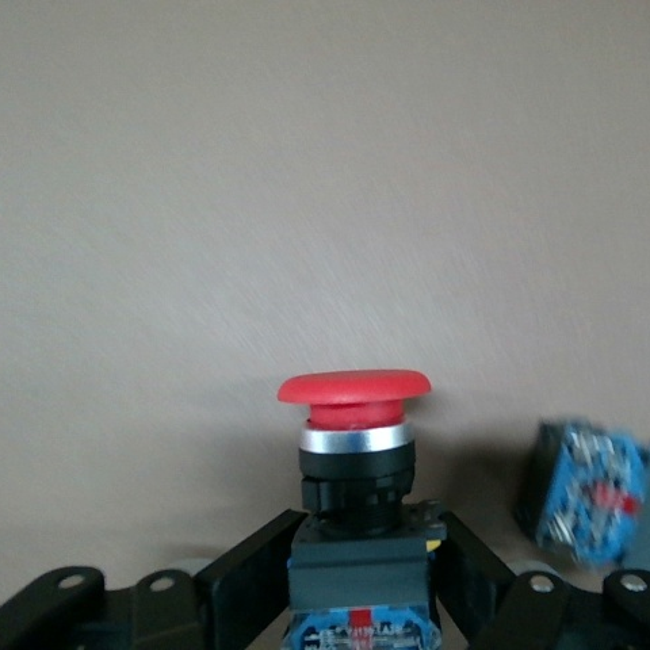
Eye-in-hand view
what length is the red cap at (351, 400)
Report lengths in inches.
1.2
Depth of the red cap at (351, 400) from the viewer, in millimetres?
126
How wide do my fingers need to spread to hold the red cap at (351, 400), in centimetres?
1.4
